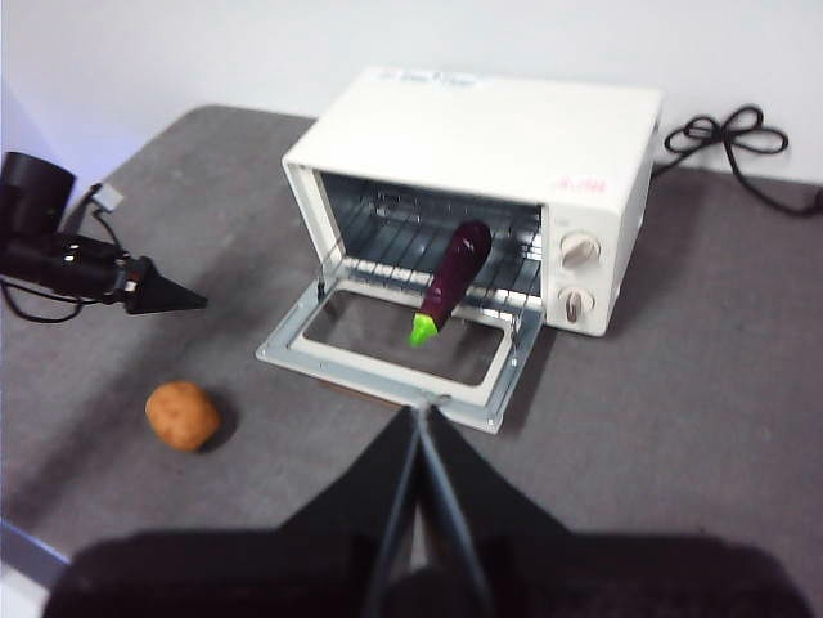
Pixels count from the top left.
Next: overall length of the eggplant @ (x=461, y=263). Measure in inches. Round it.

approx. 6 inches

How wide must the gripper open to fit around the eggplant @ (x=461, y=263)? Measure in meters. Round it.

approx. 0.04 meters

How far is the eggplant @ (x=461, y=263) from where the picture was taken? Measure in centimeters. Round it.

approx. 61 centimeters

